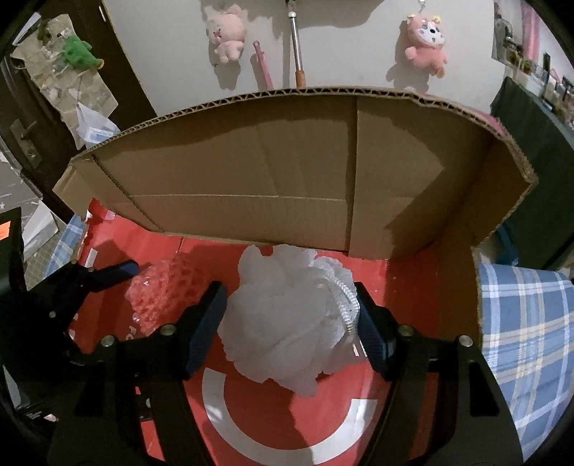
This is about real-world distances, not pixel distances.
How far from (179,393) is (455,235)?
155 mm

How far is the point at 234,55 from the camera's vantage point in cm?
65.3

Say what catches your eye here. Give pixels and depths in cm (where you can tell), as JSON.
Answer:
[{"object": "white mesh bath sponge", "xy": [287, 315]}, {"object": "box", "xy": [287, 172], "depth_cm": 11.9}, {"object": "pink sponge", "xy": [161, 293], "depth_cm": 14.2}]

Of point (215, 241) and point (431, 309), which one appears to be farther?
point (215, 241)

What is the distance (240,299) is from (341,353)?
0.206 feet

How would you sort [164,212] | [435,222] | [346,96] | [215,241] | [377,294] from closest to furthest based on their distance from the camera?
[346,96]
[435,222]
[377,294]
[164,212]
[215,241]

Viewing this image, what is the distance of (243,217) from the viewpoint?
0.17 metres

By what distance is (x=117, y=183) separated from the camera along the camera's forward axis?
0.17 m

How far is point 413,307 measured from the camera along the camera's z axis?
0.14m

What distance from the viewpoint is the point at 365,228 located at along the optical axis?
0.15 meters

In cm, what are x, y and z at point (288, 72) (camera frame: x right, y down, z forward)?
(1.5, -67.3, 78.6)

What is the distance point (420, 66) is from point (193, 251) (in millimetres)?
897

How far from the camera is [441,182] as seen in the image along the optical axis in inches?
3.70

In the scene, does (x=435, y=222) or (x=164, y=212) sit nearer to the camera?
(x=435, y=222)

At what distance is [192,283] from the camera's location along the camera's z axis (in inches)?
6.08

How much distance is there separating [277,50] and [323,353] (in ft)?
3.29

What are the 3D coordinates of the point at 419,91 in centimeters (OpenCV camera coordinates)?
(57.1, -58.0, 67.5)

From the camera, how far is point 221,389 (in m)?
0.14
